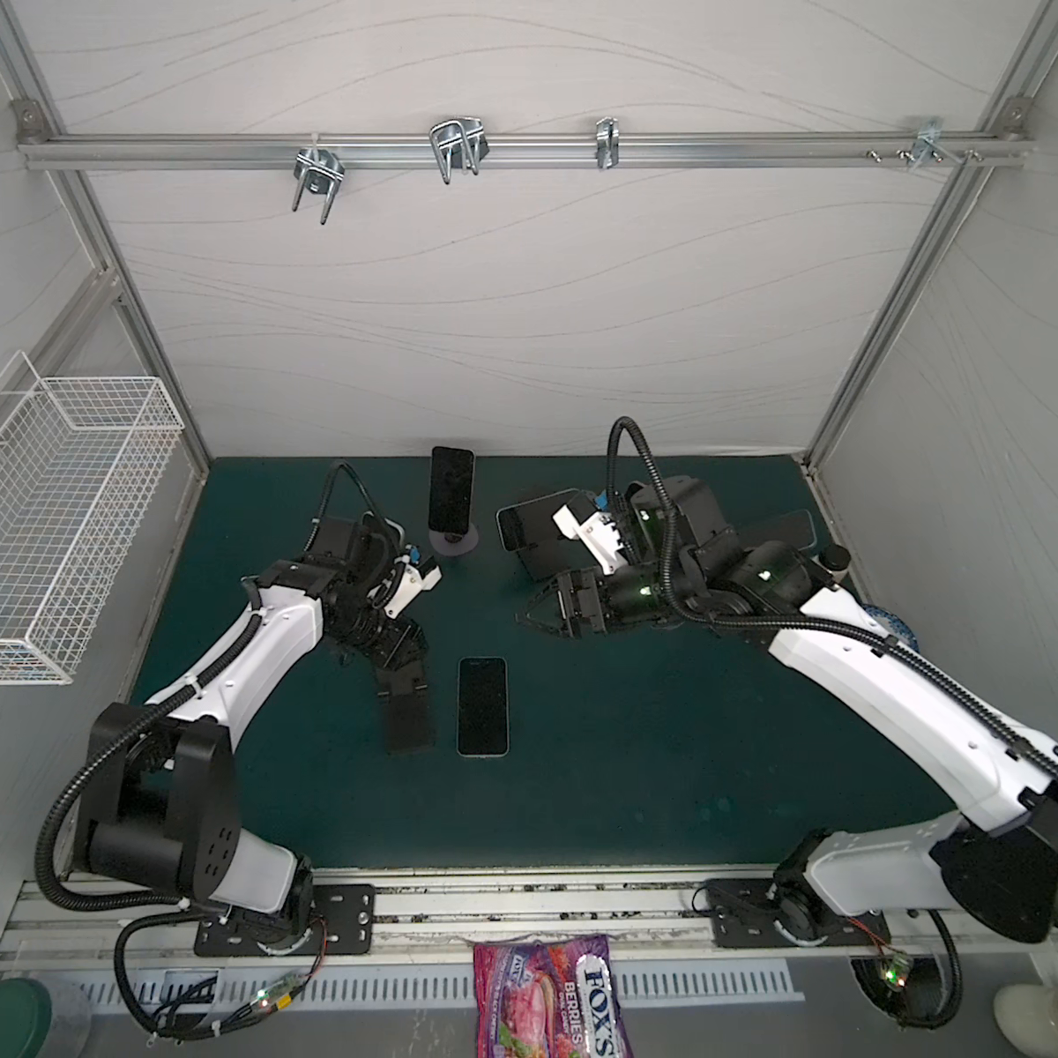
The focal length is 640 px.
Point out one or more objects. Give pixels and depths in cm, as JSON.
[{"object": "far right landscape phone", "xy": [795, 531], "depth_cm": 93.9}, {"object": "front phone black landscape", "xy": [484, 686], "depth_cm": 93.7}, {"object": "back upright black phone", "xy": [450, 505], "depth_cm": 106.7}]
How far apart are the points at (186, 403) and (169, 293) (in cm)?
21.6
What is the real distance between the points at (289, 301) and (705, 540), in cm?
76.6
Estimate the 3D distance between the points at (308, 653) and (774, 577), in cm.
42.0
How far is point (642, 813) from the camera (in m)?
0.832
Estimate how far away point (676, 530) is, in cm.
55.2
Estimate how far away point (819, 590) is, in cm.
51.1
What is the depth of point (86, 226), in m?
0.888
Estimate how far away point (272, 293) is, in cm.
100.7
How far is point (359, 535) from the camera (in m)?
0.735
